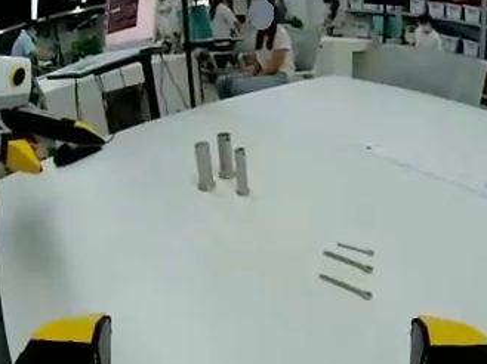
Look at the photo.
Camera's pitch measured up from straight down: 61°
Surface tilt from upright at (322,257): 90°
